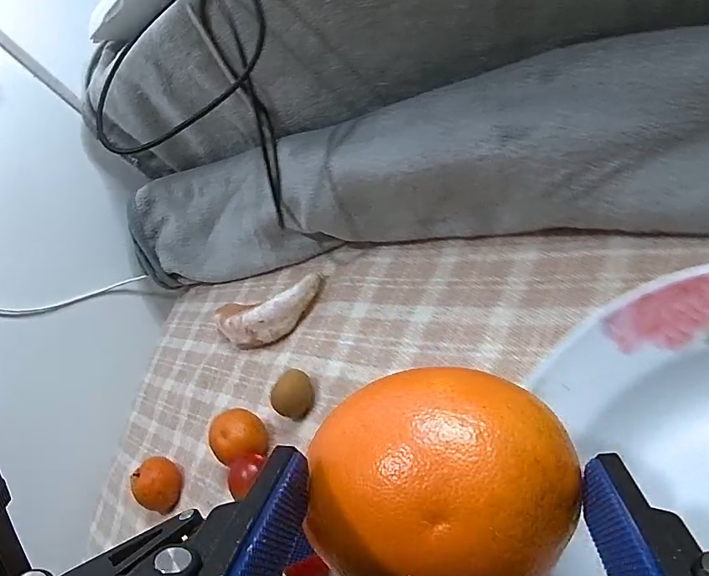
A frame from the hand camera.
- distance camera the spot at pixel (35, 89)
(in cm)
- 41.4 cm
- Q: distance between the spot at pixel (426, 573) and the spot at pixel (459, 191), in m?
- 0.195 m
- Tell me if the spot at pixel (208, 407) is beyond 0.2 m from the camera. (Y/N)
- Y
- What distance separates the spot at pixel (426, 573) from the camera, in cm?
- 10.0 cm
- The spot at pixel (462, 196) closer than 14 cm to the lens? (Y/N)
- N
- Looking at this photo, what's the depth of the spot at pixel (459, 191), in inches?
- 10.0 in
